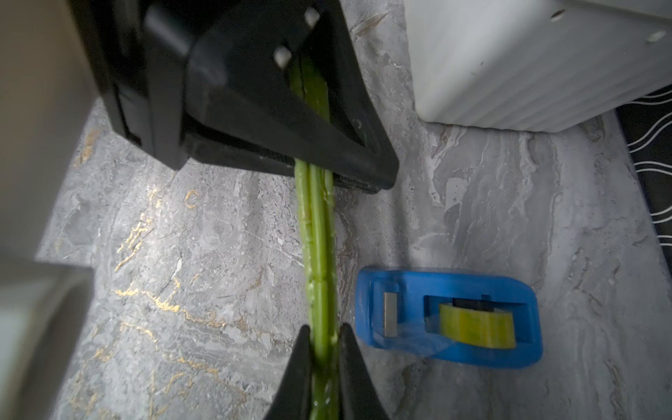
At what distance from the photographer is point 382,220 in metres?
0.206

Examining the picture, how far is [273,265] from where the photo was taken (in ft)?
0.610

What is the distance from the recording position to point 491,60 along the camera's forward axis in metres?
0.152

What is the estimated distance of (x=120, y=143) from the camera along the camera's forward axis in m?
0.188

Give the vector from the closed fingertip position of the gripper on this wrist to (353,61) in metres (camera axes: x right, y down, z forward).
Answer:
(0.011, -0.106, 0.001)

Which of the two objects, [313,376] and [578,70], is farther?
[578,70]

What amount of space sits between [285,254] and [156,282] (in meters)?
0.094

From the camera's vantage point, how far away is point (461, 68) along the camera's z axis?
0.166 metres

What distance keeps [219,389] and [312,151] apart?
0.577 ft

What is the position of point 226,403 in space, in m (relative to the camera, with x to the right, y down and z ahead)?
(-0.069, 0.128, 0.163)

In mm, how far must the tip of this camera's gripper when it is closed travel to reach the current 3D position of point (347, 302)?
97

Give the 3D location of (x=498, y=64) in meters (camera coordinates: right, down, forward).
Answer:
(0.113, -0.086, 0.153)

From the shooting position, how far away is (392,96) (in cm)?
23.4

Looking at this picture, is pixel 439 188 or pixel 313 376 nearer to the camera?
pixel 313 376

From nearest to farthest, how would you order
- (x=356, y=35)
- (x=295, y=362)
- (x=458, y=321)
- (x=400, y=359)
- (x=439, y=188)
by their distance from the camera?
(x=295, y=362)
(x=458, y=321)
(x=400, y=359)
(x=439, y=188)
(x=356, y=35)

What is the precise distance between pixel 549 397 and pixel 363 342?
0.167 m

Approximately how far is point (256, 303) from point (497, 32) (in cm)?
22.9

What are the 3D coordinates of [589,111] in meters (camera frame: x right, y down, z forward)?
(0.232, -0.078, 0.206)

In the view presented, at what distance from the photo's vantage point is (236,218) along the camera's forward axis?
189 millimetres

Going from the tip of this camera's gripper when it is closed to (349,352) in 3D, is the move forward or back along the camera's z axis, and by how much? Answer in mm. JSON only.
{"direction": "back", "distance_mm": 19}

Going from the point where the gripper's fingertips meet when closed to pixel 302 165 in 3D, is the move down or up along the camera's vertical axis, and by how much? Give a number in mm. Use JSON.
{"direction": "up", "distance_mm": 65}

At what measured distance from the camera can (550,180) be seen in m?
0.241

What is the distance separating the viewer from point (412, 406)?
0.180 m

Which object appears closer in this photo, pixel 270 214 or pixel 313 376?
pixel 313 376

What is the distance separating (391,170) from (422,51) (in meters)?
0.172

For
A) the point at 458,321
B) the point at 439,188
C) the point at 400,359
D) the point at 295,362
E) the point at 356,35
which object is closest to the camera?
the point at 295,362

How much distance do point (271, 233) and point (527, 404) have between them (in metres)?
0.247
